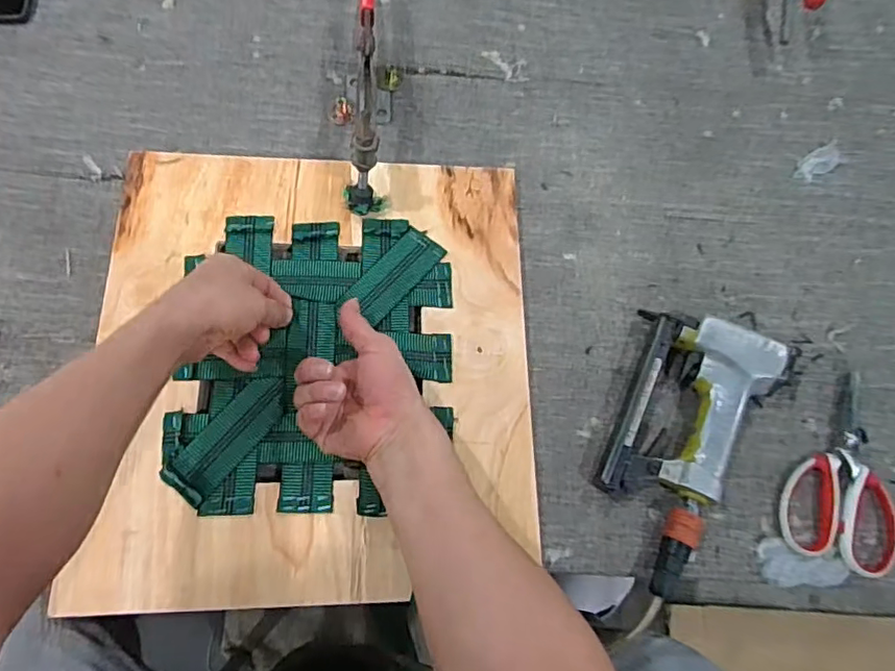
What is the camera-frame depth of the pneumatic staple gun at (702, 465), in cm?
53.0
